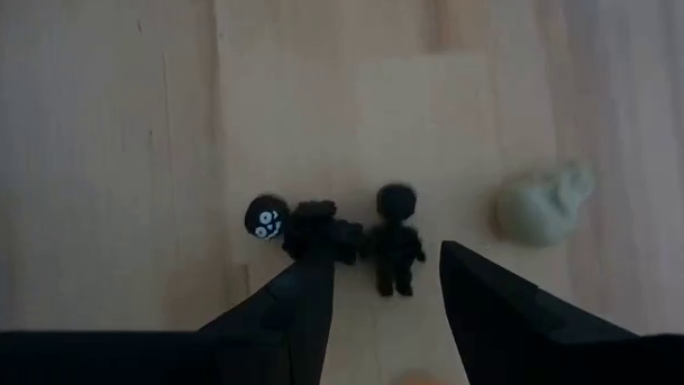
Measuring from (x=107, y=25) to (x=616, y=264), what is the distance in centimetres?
18.8

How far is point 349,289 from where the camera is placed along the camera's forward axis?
0.380ft

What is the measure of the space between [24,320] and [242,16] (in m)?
0.113

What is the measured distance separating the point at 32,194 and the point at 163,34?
0.063 meters

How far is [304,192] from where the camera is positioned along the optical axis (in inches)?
4.62

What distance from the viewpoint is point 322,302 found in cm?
8.6

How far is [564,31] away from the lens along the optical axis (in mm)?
129

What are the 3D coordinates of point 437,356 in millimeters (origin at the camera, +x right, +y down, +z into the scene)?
(31, 53, 117)

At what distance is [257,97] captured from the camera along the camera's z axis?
118mm

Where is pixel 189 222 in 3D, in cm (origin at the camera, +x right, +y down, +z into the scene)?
(-4.7, 0.9, 11.3)

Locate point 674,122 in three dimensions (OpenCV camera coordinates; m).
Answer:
(0.123, -0.026, 0.130)

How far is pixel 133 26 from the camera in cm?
11.7

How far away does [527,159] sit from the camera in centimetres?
12.4

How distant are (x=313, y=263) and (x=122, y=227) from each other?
6.5 cm

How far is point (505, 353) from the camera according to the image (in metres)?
0.068

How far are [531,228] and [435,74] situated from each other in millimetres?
60

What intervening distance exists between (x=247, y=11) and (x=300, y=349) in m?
0.106

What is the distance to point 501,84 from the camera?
126 millimetres
